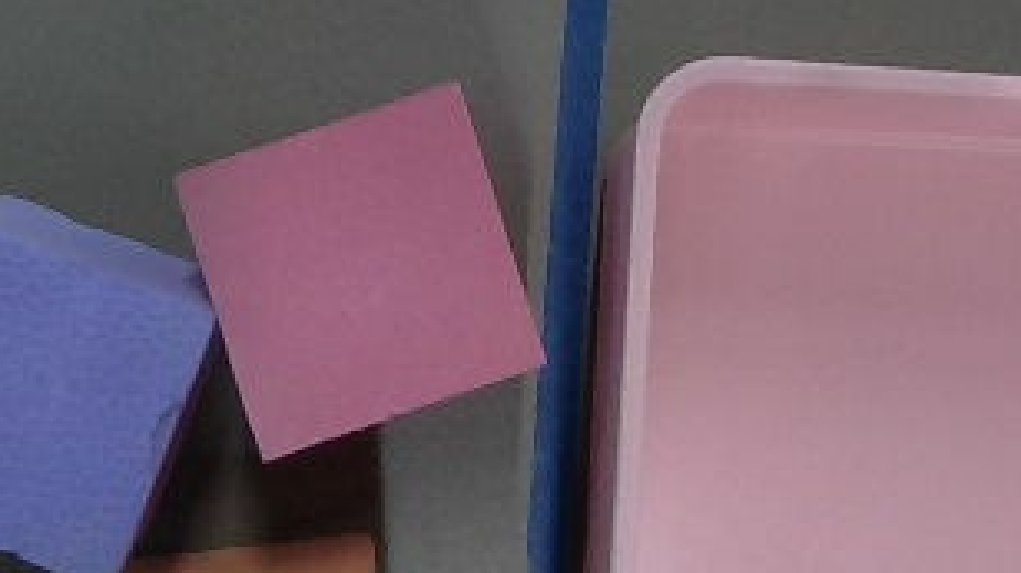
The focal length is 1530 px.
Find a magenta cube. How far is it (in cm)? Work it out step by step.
Pixel: (359, 269)
Edge pixels: (220, 318), (503, 223)
Apparent span = √((503 − 220)² + (318 − 223)²) = 299 px
Physical span ≈ 5.7 cm
Depth = focal length × physical span ÷ apparent span = 1530 × 5.7 ÷ 299 = 29.2 cm
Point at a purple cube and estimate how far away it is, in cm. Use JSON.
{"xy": [28, 392], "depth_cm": 29.3}
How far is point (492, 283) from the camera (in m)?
0.295
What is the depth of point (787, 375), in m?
0.360
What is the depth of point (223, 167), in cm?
29.3
